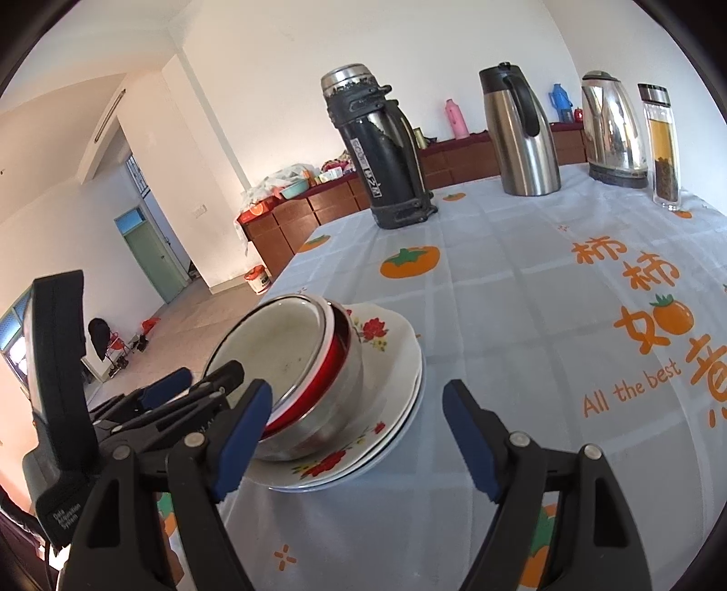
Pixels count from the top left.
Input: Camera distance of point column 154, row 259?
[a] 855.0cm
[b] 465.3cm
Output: b
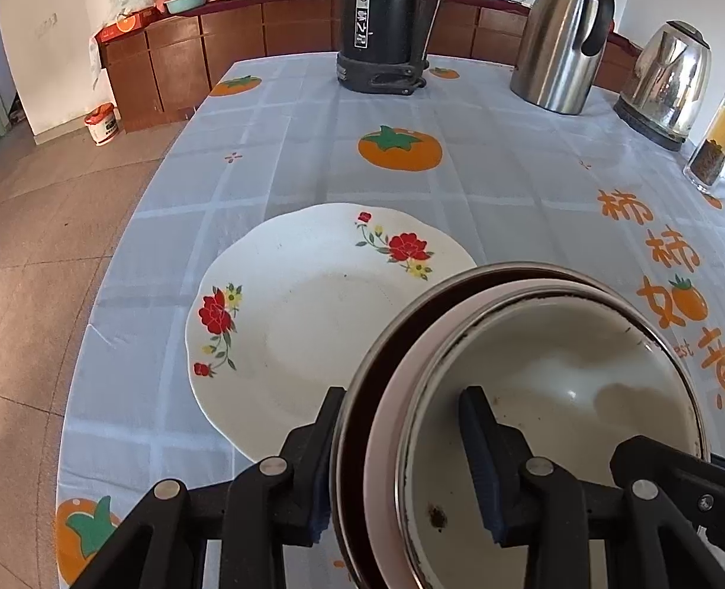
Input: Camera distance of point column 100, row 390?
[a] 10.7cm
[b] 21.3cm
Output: b
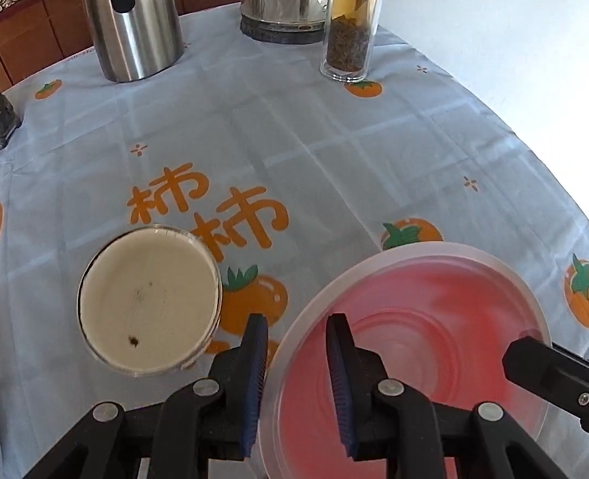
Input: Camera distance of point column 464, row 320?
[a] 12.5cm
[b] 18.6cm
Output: a
